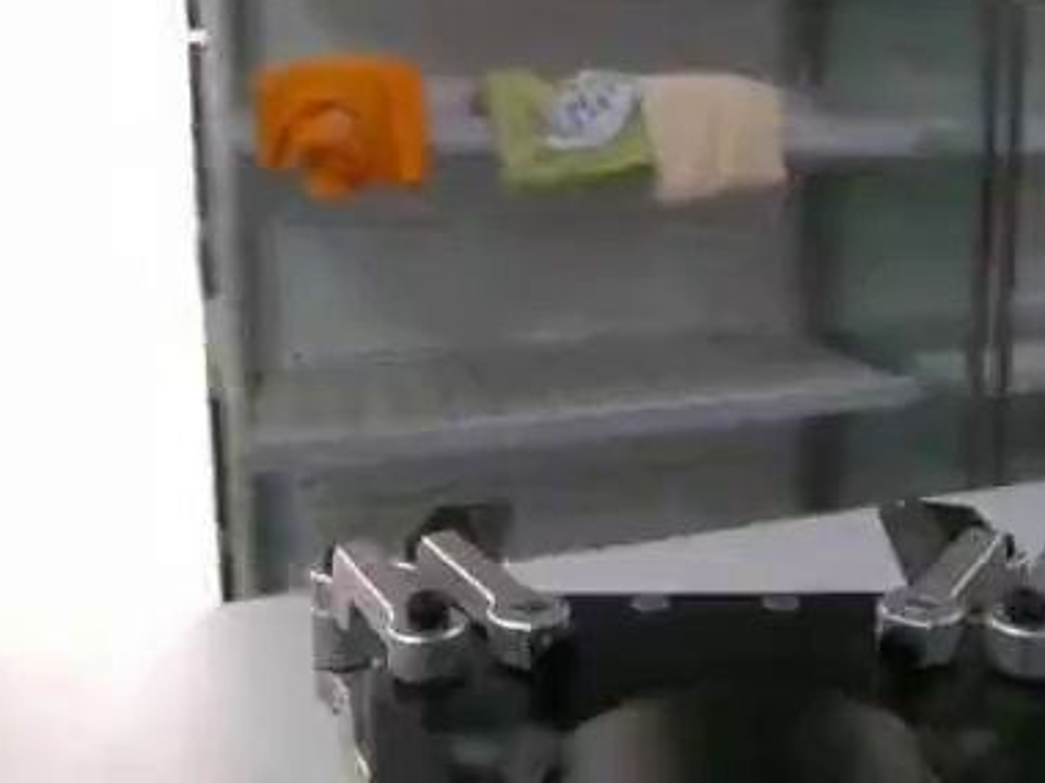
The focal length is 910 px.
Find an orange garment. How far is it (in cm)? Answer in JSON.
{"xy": [339, 108], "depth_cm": 99.7}
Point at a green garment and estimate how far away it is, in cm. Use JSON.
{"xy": [540, 166], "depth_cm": 107.6}
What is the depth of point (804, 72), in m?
1.604
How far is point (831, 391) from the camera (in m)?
1.258
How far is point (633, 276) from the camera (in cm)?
153.8
